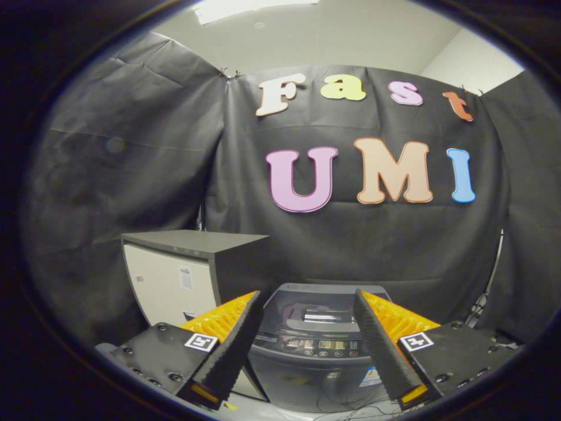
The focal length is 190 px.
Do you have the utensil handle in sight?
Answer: no
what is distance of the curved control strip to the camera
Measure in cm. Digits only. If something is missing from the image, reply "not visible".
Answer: 28.5
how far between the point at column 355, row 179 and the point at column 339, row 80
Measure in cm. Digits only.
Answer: 63.6
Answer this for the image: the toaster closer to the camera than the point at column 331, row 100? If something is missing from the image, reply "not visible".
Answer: not visible
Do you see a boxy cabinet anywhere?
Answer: yes
